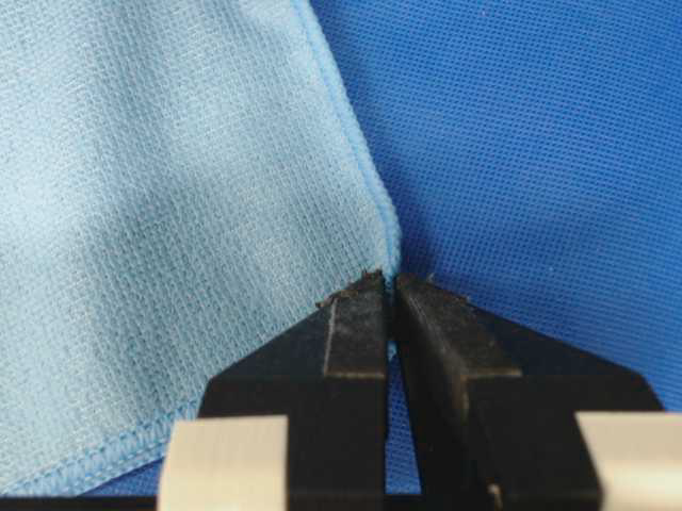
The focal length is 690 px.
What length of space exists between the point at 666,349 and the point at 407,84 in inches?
3.51

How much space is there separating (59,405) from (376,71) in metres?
0.110

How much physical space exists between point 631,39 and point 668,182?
0.037 m

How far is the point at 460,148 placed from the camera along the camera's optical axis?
166 millimetres

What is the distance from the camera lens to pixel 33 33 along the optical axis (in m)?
0.172

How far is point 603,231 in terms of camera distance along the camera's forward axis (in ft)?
0.552

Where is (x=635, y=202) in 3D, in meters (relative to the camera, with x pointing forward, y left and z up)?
(0.170, -0.073, 0.015)

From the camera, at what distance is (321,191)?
171mm

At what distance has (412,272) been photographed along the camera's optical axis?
0.166m

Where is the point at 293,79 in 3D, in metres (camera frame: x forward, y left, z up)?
(0.175, 0.011, 0.047)

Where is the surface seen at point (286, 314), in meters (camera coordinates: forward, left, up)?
(0.168, 0.012, -0.012)

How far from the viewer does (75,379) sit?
16.5cm

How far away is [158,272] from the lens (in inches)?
6.59

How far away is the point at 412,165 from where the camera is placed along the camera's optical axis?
0.165 m

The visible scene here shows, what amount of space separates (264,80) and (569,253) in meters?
0.086

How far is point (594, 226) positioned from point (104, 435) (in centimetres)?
12.7

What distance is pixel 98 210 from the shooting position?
0.552 feet

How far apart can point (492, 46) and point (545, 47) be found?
0.043ft
